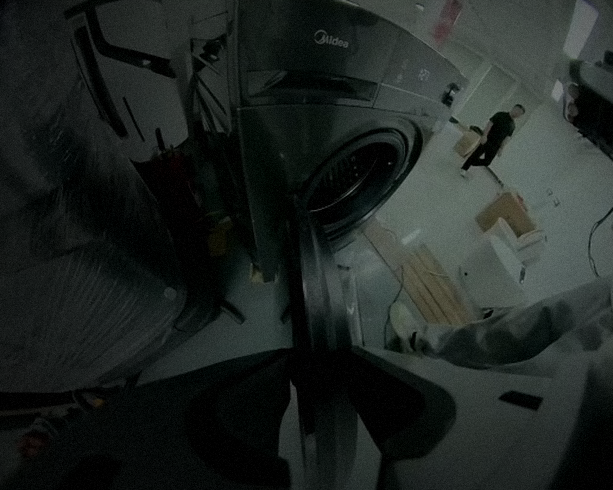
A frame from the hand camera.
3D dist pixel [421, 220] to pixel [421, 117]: 5.4 feet.
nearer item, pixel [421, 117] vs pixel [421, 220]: Pixel [421, 117].
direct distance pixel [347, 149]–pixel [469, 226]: 8.5 feet.
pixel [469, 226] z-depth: 6.2 feet.
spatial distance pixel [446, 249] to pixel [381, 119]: 6.0 feet.
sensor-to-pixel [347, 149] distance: 1.1 feet.
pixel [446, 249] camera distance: 5.1 feet.
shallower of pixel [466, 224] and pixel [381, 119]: Pixel [381, 119].
